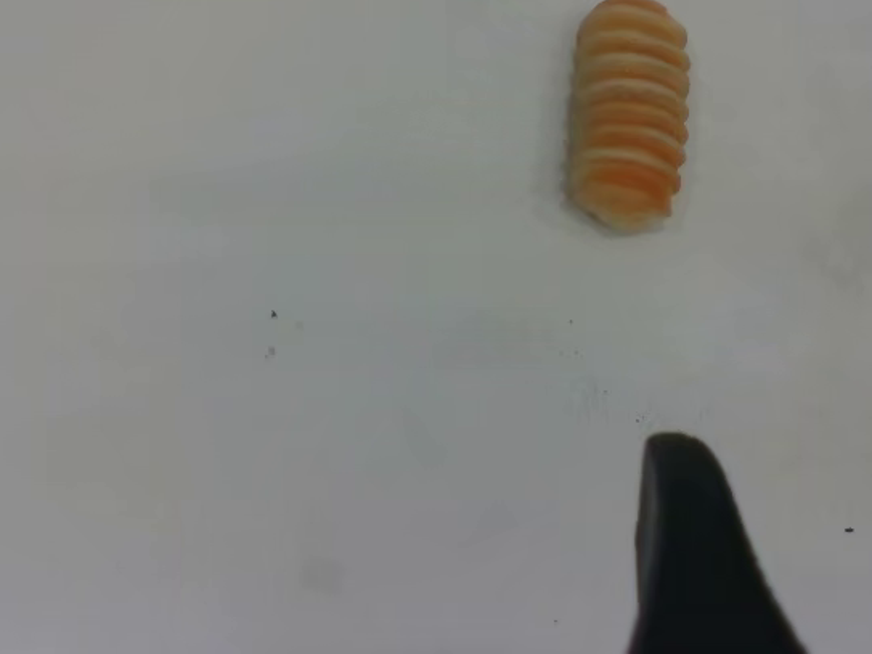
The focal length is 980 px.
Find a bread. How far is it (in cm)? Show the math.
Location: (630, 87)
Edge pixels: (572, 109), (685, 115)
Span in the image = √((685 − 572)² + (115 − 109)²) = 113 px
Real span ≈ 6.2 cm
Distance = focal length × real span / span in the image = 980 × 6.2 / 113 = 53.8 cm
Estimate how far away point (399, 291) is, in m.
0.522
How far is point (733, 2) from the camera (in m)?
0.621
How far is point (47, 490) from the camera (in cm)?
46.9
